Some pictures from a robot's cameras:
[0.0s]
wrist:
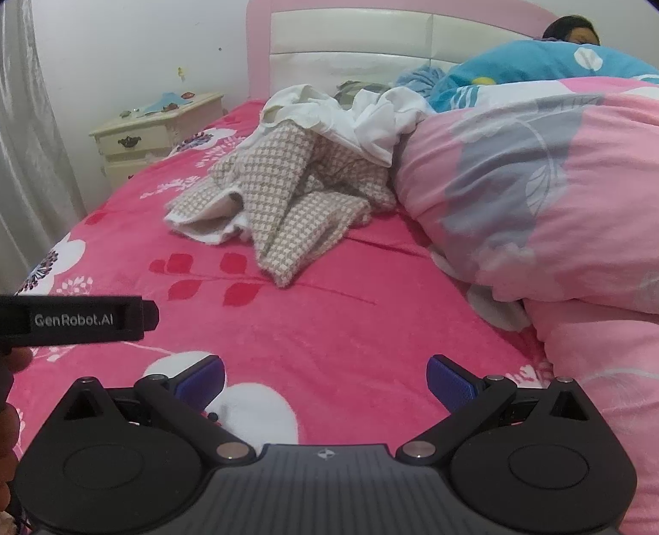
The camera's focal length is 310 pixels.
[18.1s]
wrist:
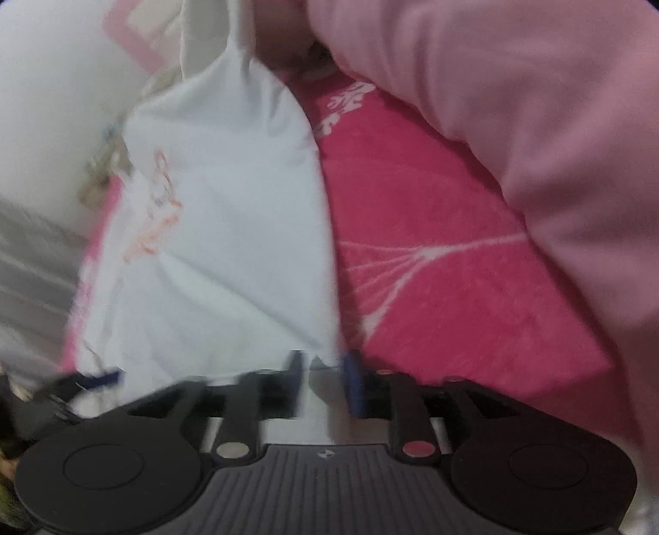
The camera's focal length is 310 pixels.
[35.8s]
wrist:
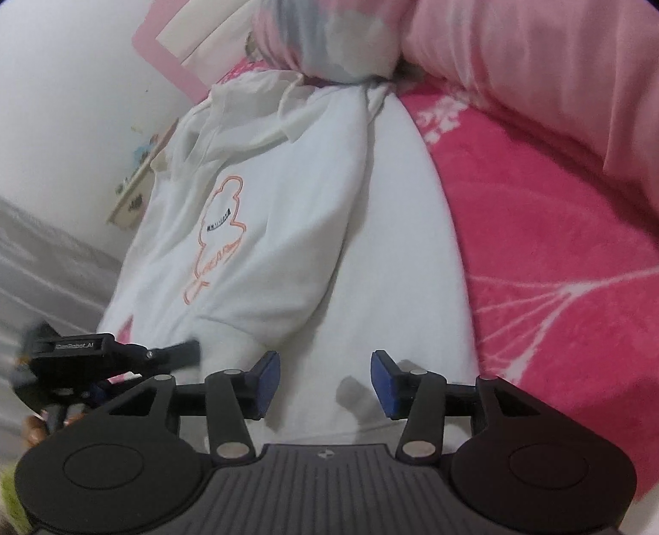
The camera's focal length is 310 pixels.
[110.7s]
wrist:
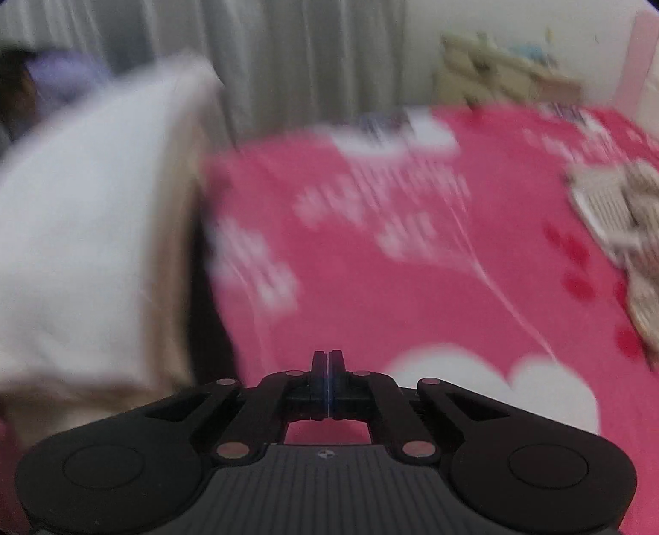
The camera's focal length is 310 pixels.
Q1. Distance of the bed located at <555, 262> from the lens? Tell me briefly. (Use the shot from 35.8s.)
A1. Looks like 135mm.

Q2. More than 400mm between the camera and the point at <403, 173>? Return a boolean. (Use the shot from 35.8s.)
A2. False

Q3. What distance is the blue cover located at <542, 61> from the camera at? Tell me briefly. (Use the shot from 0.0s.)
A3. It's about 342mm away.

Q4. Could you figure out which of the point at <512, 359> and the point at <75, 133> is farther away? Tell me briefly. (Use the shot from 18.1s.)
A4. Probably the point at <75, 133>.

